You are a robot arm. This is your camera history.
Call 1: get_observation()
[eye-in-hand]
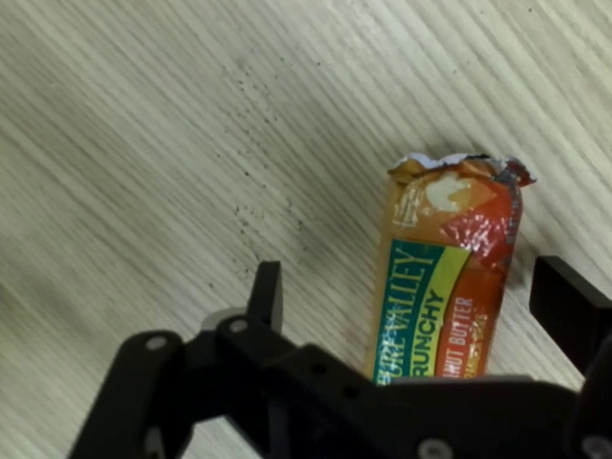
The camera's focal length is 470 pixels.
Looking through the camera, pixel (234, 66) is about 16.5 cm away.
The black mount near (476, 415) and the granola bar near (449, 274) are 6.4 cm apart.
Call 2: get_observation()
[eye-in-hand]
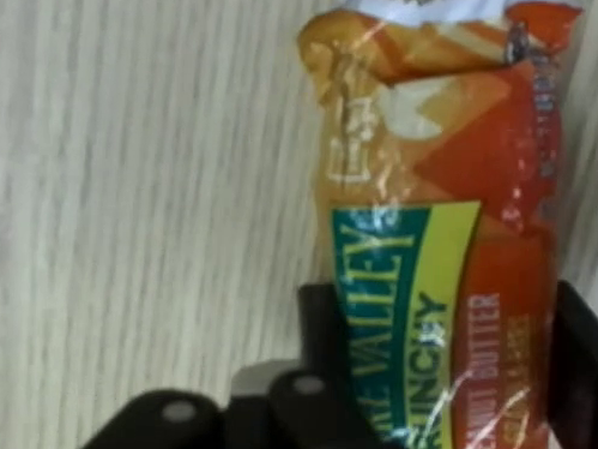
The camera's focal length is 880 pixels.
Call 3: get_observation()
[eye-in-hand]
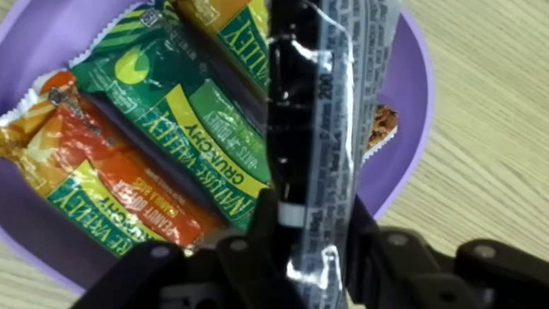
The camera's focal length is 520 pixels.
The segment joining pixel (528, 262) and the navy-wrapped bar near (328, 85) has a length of 6.1 cm.
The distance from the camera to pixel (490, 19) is 29.6 cm.
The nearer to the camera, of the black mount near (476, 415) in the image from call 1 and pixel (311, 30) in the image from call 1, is the black mount near (476, 415) in the image from call 1.
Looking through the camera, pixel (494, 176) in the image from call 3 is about 33.1 cm away.
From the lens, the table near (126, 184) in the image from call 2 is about 17.2 cm away.
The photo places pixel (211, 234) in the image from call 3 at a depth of 22.5 cm.
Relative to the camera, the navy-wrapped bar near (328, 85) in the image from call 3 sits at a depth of 13.1 cm.
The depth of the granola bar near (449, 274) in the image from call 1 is 14.7 cm.
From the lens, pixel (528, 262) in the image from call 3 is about 12.5 cm away.
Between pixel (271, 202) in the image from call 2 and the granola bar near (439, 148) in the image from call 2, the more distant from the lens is pixel (271, 202) in the image from call 2.
